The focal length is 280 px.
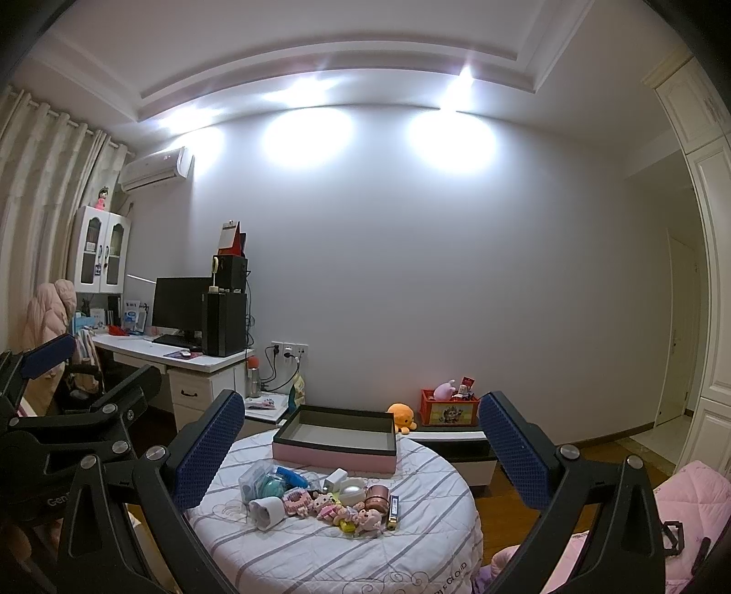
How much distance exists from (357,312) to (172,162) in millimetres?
1910

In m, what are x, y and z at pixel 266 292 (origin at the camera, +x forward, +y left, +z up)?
(1.749, 0.600, 0.137)

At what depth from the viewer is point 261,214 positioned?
1.747 meters

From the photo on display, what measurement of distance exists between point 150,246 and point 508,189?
9.219ft

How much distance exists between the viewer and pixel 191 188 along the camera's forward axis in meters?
1.800

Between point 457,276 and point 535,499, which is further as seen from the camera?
point 457,276

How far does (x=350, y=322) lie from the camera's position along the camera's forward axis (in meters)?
1.713

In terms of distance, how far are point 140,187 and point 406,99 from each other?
235.6 cm

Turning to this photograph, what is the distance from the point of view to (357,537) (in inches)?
13.30

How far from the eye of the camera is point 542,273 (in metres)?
1.623

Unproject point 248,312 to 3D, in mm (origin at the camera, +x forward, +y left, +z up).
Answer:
(1751, 730, 5)

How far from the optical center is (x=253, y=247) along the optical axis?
1753mm

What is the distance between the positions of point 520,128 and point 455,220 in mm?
1080

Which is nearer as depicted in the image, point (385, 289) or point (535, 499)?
point (535, 499)

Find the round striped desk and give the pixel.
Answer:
(319, 557)

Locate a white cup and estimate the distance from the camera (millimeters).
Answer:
(267, 512), 340 millimeters

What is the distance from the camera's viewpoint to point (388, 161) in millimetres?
1681

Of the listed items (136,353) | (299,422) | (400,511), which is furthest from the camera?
(136,353)

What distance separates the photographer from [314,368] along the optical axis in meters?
1.734

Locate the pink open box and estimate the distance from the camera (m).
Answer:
(336,438), 0.695 m

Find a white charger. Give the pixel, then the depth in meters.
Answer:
(336,479), 0.465 meters
